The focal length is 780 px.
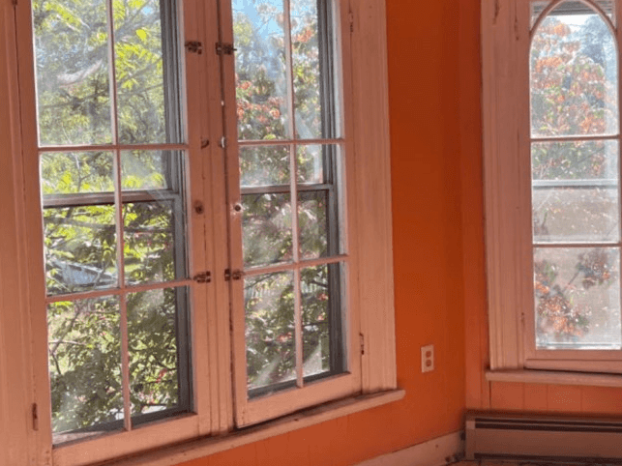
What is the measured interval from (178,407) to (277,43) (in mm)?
1394

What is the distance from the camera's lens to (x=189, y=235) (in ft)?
9.32

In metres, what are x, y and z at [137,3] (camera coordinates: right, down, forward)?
(-0.59, -0.78, 2.69)

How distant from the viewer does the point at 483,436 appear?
11.7ft

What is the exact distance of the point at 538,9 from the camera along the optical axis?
11.1ft

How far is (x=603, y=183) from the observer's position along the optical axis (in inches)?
133

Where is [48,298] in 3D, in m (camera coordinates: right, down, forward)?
(-0.82, 0.20, 2.59)

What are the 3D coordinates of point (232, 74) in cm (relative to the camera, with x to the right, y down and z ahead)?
(-29, -58, 288)

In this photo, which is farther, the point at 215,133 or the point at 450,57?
the point at 450,57

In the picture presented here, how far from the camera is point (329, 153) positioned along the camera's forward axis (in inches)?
126

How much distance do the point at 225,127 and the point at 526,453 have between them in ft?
6.53

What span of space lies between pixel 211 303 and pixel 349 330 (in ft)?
2.17

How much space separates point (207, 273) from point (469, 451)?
61.4 inches

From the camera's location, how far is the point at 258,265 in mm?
3022

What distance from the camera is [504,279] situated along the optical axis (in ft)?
11.5

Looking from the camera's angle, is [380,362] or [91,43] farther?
[380,362]

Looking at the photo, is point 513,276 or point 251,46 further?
point 513,276

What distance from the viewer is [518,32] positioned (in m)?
3.38

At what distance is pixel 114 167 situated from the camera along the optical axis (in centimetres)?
267

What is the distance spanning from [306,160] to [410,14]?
32.5 inches

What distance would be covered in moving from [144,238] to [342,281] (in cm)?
87
